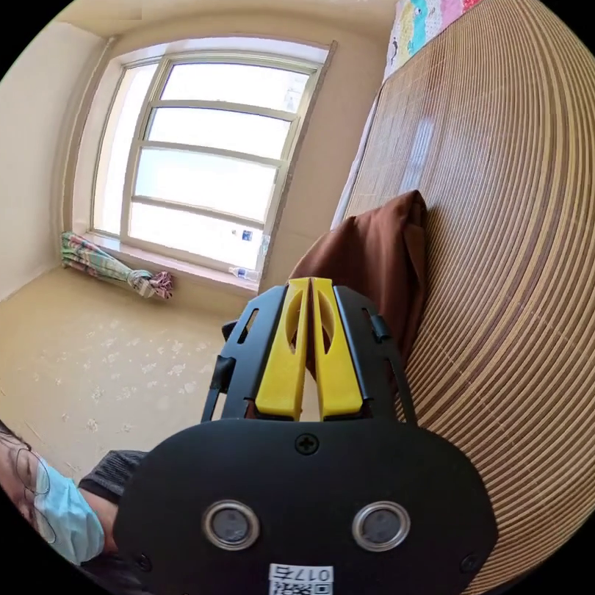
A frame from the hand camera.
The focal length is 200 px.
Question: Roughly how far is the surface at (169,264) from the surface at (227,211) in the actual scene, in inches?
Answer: 28.5

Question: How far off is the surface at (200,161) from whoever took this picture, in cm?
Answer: 144.7

